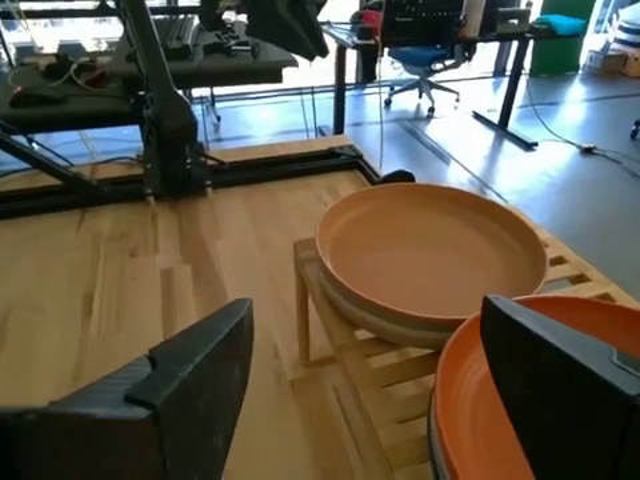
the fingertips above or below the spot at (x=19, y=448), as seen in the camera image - Above
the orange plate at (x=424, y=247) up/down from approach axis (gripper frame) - Down: 0.083m
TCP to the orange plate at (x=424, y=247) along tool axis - 0.261m
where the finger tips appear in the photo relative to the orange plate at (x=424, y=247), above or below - Below
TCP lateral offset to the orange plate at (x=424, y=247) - Right: 0.074m
